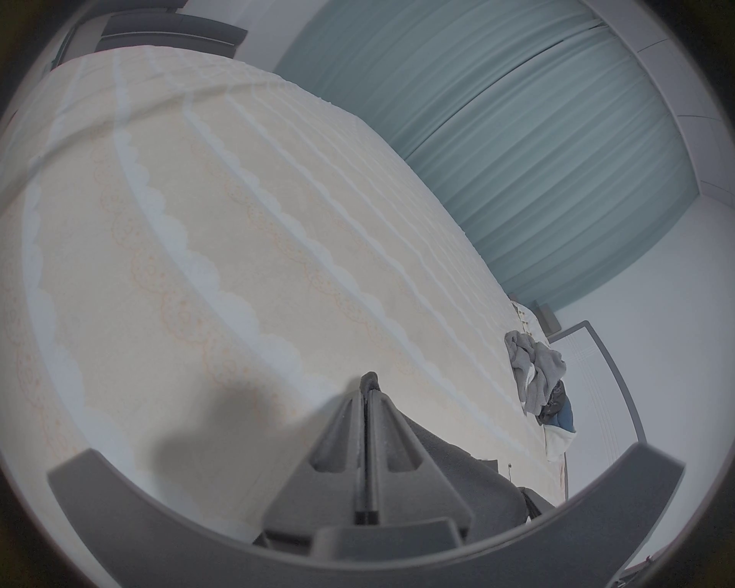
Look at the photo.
### Tell me: the spot at (x=393, y=201) or the spot at (x=287, y=262), which is nearer the camera?
[A] the spot at (x=287, y=262)
[B] the spot at (x=393, y=201)
A

### Report the depth value at the spot at (x=459, y=279).
[A] 379 mm
[B] 571 mm
[C] 251 mm
[D] 166 mm
A

### The spot at (x=244, y=324) — depth?
[A] 46 mm
[B] 82 mm
[C] 26 mm
B

### Depth reading at the spot at (x=409, y=303)?
[A] 393 mm
[B] 94 mm
[C] 192 mm
[D] 804 mm
C

### For this image, is the camera closer to the spot at (x=409, y=320) or not, when compared with the spot at (x=337, y=289)?
[A] No
[B] Yes
A

